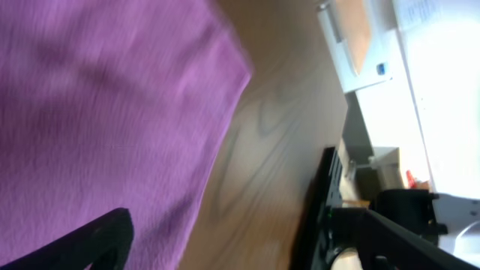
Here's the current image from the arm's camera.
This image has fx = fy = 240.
Operator: To center the purple cloth near [125, 75] on the gripper's axis, what sideways and vertical motion is required?
Robot: left: 8.8 cm, then up: 3.2 cm
Operator: How much further along its pointing direction must the tool tip go to reach the level of the purple cloth near [125, 75]?
Robot: 11.5 cm
